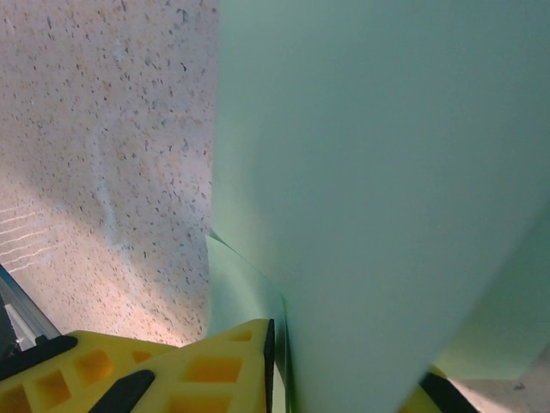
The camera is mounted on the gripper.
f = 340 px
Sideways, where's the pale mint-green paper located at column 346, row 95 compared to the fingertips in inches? 0.6 right
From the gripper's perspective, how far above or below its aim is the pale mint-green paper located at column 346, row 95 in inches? 2.4 up
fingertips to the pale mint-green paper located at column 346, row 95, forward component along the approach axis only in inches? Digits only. 0.7
